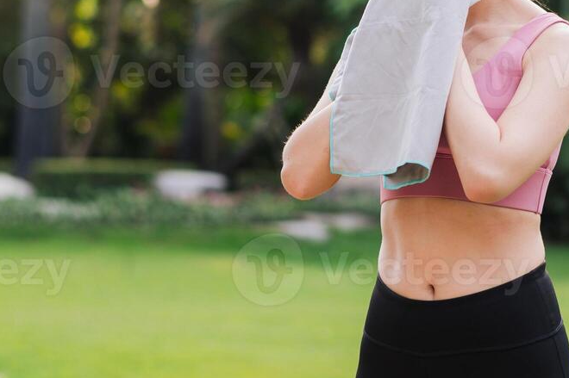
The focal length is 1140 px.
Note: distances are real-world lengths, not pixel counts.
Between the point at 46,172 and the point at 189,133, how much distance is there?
4.82 m

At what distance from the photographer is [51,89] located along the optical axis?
2848 cm

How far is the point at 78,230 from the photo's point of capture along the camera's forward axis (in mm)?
20431

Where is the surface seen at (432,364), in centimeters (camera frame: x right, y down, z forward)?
(27, 32, 211)

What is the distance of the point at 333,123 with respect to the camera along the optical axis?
78.1 inches

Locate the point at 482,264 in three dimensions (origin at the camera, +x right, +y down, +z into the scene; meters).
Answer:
(0.36, 0.14, 2.09)

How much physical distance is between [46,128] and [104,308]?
55.5 feet

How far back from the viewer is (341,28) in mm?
22837

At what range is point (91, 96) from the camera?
4189 centimetres

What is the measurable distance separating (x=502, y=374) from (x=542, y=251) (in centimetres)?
29

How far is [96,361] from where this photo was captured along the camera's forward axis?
8.84 metres

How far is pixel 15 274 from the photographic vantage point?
1535cm

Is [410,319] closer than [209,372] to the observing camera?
Yes

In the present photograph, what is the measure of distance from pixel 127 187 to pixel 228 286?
11.4m

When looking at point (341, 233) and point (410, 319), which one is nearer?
point (410, 319)

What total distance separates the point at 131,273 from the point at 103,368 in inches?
275

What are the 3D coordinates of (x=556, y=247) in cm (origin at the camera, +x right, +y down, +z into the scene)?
(485, 104, 2035)

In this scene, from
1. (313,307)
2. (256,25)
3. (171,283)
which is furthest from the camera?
(256,25)

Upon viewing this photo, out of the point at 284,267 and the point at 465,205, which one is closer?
the point at 465,205

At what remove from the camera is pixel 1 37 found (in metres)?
40.7

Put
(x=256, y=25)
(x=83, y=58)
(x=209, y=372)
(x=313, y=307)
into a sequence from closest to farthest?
(x=209, y=372) < (x=313, y=307) < (x=256, y=25) < (x=83, y=58)

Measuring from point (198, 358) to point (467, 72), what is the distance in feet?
23.8

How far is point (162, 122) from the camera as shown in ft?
138
